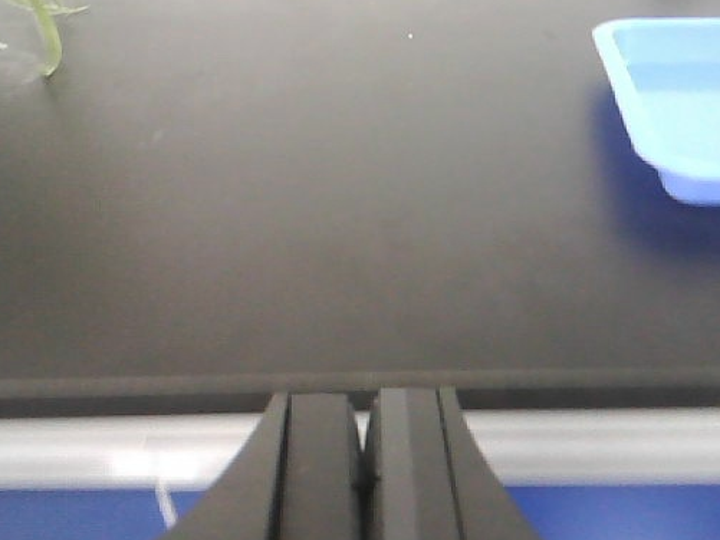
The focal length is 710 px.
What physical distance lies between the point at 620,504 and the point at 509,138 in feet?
0.78

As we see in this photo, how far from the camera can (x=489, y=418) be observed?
306mm

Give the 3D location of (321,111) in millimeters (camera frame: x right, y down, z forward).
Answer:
(-29, -119, 532)

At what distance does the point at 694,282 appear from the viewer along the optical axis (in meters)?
0.35

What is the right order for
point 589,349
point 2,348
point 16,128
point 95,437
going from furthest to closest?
point 16,128
point 95,437
point 2,348
point 589,349

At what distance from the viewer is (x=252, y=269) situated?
0.38 meters

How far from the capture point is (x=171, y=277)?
0.37 metres

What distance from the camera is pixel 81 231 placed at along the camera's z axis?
1.358 feet

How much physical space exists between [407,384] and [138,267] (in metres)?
0.17

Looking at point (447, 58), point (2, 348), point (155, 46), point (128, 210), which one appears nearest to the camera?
point (2, 348)

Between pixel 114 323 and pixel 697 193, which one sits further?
pixel 697 193

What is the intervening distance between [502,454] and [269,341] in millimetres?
140

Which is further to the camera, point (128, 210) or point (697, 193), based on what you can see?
point (128, 210)

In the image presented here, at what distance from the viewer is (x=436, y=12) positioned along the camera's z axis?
70.9 cm

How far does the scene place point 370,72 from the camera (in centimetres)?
58.8

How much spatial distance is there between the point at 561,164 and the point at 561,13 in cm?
30.2

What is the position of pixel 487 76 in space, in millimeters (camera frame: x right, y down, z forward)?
(102, -155, 566)

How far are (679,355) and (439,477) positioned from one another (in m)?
0.25

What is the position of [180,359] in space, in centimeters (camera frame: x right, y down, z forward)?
(-8.1, 4.1, 32.3)

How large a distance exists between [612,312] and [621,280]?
25 mm

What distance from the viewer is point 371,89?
560 millimetres

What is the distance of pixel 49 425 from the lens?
1.040 feet
